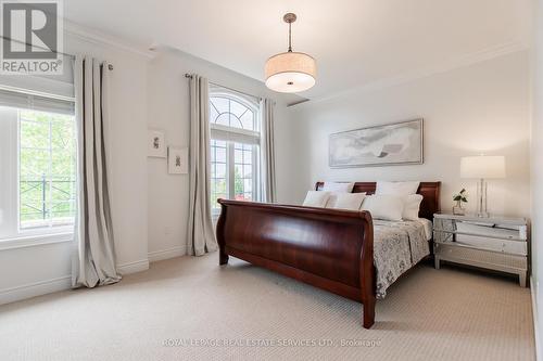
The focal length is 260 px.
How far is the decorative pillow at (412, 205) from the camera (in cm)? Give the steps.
Edges: (414, 194), (410, 220)
Real size ≈ 34.6 cm
Size in the image = √((414 − 410)² + (220 − 194)²) = 26 px
Depth = focal length × real size ÷ size in the image = 260 × 34.6 ÷ 26 = 346.0 cm
